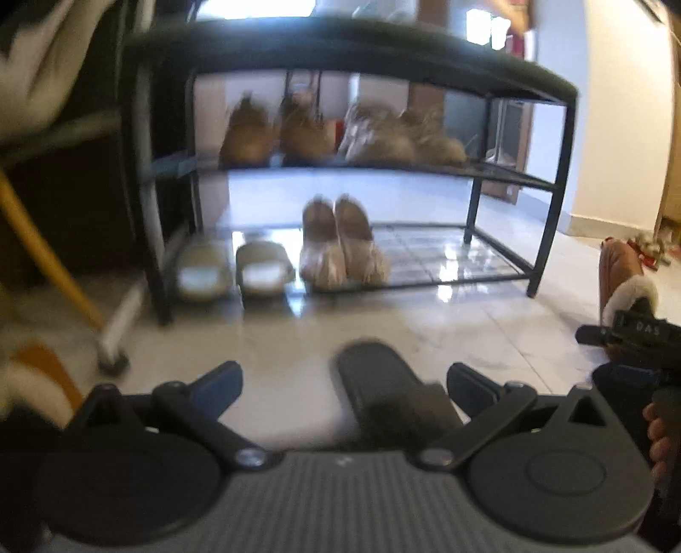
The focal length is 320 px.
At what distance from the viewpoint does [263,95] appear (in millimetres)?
2809

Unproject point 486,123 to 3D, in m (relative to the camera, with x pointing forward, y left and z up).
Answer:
(0.702, -0.392, 0.432)

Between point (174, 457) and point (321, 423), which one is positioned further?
point (321, 423)

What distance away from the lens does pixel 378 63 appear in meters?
0.498

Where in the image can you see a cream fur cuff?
[630,291]

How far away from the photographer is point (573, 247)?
97.8 centimetres

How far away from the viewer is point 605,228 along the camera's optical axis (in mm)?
1118

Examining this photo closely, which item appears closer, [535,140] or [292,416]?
[292,416]

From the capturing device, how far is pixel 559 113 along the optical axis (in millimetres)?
998

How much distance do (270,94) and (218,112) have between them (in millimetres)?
2438

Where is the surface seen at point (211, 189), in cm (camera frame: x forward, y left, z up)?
(85.9, 38.3, 28.2)

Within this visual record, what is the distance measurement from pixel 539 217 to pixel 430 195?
0.569 m

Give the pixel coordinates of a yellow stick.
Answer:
(47,255)

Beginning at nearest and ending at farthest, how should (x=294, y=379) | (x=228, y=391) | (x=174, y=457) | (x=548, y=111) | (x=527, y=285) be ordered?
1. (x=174, y=457)
2. (x=228, y=391)
3. (x=294, y=379)
4. (x=527, y=285)
5. (x=548, y=111)

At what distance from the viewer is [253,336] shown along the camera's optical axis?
0.486 meters

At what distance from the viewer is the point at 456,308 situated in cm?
58.4

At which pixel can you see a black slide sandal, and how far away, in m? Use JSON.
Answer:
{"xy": [383, 391], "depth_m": 0.374}

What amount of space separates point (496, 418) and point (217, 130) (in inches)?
40.76

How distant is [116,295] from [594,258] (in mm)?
1479

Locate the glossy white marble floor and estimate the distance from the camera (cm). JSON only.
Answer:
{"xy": [489, 323], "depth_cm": 54.0}

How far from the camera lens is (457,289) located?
2.138 feet
